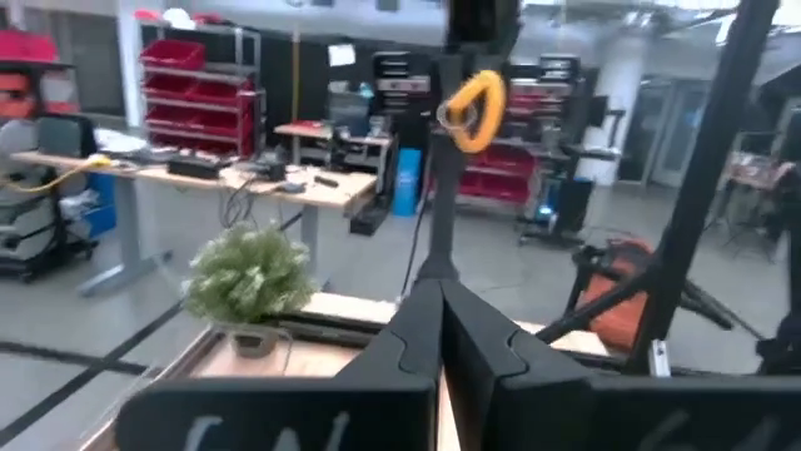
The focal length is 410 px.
- In comparison with the potted plant, is the orange-yellow spring keychain positioned left or right in the photo?
- right
- Relative to the camera, is the orange-yellow spring keychain closer or farther than the potted plant?
- closer
- Picture-wise, is the orange-yellow spring keychain up or down from the potted plant?
- up
- Is the potted plant too broad to fit between fingers with a 90mm opening?
- yes
